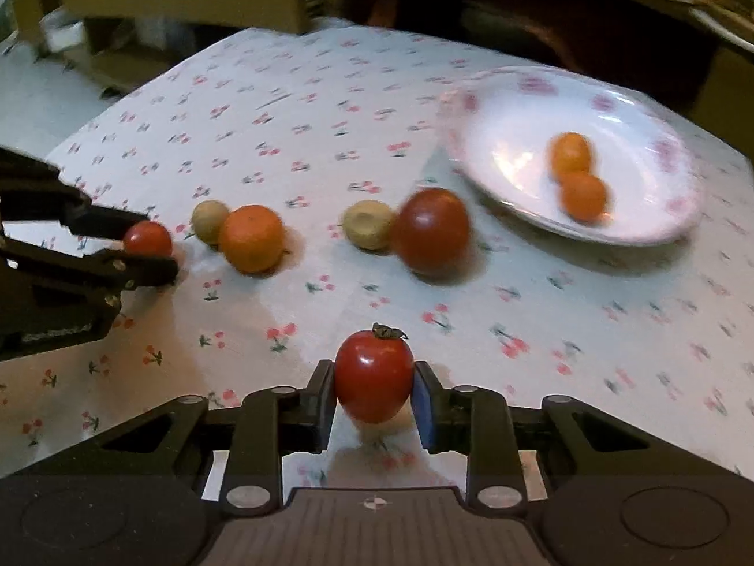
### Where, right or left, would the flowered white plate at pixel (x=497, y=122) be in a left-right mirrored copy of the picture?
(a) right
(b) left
b

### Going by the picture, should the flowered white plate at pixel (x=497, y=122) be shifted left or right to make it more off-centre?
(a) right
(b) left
a

